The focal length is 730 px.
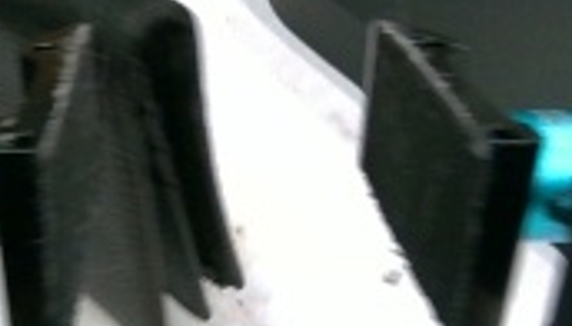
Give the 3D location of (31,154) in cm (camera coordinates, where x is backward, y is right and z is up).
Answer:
(-7.5, -2.8, 0.1)

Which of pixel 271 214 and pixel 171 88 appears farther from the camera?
pixel 271 214

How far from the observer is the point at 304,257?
215 mm

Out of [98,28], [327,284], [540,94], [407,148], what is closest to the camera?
[407,148]

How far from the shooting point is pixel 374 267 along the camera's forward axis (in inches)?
8.40

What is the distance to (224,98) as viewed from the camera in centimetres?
26.3

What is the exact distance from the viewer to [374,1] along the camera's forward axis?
305 millimetres

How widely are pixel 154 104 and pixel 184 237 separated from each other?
3.4 cm

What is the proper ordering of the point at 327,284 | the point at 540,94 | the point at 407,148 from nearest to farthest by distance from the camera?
1. the point at 407,148
2. the point at 327,284
3. the point at 540,94

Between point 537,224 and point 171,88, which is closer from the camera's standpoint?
point 537,224

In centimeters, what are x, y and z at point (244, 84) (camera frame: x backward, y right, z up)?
(-26.8, -1.6, 2.9)

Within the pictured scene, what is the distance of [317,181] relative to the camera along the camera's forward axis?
0.236 metres

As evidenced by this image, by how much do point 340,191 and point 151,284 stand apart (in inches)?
3.45

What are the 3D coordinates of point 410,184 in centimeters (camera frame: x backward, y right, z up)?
(-10.1, 1.6, -0.3)

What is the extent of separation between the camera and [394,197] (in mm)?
106

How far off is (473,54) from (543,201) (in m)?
0.204

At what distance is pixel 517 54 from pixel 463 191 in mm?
211

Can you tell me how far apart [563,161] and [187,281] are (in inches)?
3.73

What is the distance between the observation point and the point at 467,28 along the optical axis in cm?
29.2

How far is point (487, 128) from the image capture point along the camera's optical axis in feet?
0.276

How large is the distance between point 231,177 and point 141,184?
93 millimetres

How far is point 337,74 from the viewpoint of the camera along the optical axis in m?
0.273

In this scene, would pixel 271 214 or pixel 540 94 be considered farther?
pixel 540 94
